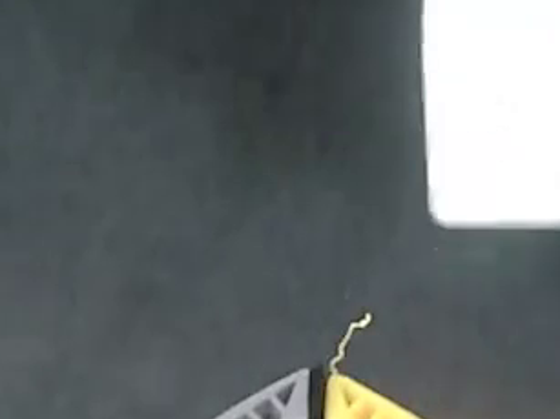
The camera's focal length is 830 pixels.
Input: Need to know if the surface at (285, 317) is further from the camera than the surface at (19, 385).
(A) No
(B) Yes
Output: A
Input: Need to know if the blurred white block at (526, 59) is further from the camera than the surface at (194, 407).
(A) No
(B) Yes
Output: A
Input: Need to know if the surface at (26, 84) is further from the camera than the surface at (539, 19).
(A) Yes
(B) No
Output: A
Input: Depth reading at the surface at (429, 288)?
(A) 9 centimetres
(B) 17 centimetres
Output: B
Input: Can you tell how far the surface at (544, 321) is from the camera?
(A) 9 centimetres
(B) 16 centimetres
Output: B
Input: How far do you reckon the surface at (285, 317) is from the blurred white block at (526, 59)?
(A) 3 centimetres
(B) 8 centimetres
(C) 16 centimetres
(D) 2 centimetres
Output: B
